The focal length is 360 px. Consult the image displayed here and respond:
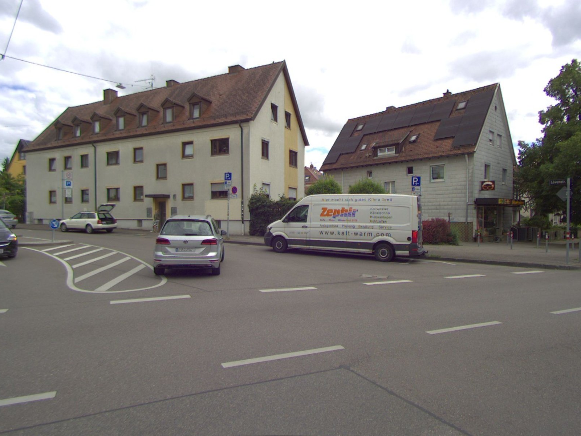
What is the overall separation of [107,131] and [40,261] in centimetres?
2002

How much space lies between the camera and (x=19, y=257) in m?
11.4

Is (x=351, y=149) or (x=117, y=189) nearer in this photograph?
(x=117, y=189)

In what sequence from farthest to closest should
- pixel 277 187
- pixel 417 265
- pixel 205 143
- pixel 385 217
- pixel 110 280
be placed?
pixel 277 187
pixel 205 143
pixel 385 217
pixel 417 265
pixel 110 280

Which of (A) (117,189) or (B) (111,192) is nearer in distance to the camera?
(B) (111,192)

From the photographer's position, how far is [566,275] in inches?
419

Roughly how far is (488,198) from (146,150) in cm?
2479

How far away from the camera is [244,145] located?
2235 centimetres

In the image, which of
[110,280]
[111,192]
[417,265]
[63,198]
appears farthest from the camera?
[63,198]

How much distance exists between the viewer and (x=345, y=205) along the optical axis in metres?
14.4

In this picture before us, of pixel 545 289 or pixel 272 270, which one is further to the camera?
pixel 272 270

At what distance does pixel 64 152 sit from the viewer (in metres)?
30.0

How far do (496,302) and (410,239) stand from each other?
21.1ft

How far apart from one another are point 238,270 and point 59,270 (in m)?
4.64

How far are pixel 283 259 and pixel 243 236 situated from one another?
7393 mm

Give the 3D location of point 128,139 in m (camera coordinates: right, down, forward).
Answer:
(-12.23, -5.68, 26.66)

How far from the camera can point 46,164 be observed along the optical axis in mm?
31071

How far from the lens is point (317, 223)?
48.6 feet

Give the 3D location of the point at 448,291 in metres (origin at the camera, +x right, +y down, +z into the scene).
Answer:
(3.50, 1.56, 8.04)

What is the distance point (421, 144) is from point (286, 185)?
11683 mm

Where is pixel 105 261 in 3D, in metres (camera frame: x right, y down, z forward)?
(-5.72, 1.30, 10.90)

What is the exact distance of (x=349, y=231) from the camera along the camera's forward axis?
46.7 feet

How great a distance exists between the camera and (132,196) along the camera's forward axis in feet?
87.5
